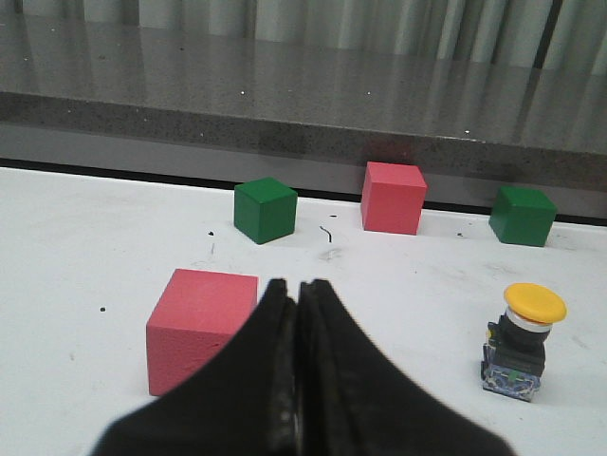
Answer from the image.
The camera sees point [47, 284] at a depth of 15.5 inches.
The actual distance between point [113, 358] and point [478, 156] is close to 17.2 inches.
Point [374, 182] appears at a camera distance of 19.6 inches.
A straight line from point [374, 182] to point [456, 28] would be 29.7 inches long.
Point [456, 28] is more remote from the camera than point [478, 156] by 20.9 inches.
